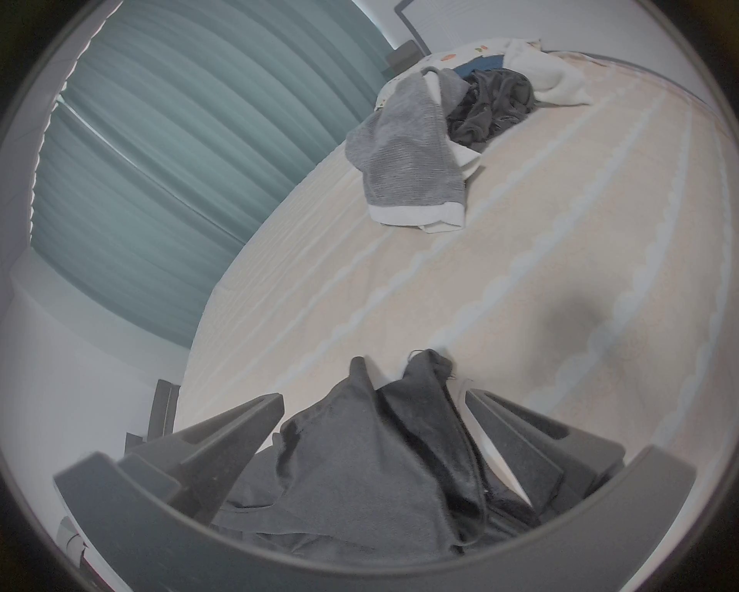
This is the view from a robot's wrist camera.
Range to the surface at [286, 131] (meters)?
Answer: Close to 0.942 meters.
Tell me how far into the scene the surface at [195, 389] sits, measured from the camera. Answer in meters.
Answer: Estimated at 0.510 meters.
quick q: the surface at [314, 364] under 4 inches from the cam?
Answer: No
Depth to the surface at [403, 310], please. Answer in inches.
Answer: Somewhere near 7.0 inches.
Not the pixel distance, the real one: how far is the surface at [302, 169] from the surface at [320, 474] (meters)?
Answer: Around 1.434 meters.
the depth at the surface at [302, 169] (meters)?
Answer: Looks like 1.125 meters.
